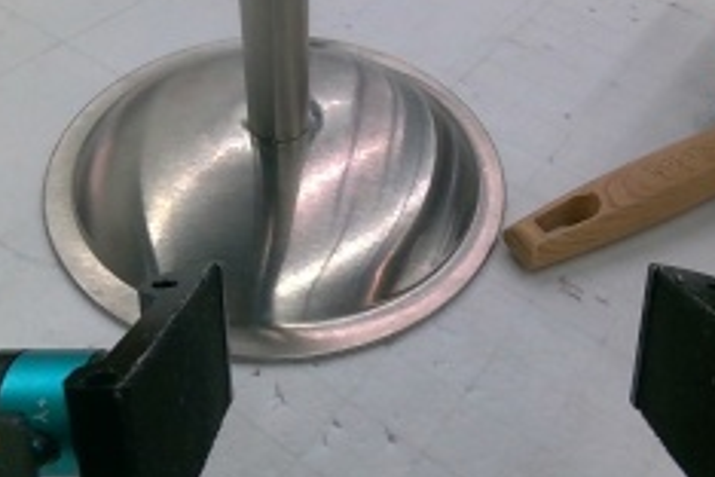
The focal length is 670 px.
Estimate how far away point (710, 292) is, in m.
0.090
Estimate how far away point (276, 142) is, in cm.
20.8
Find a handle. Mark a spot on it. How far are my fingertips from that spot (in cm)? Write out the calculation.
Where the fingertips would meet: at (426, 319), depth ~ 11.4 cm
Handle: at (704, 163), depth ~ 21.4 cm
Ahead = object depth - fingertip depth = 21.4 - 11.4 = 10.0 cm
Right of the fingertips ~ 9.9 cm
Down from the fingertips ~ -4.4 cm
Distance = sqrt(ahead**2 + right**2 + down**2) = sqrt(10.0**2 + 9.9**2 + (-4.4)**2) = 14.7 cm
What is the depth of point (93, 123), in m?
0.228
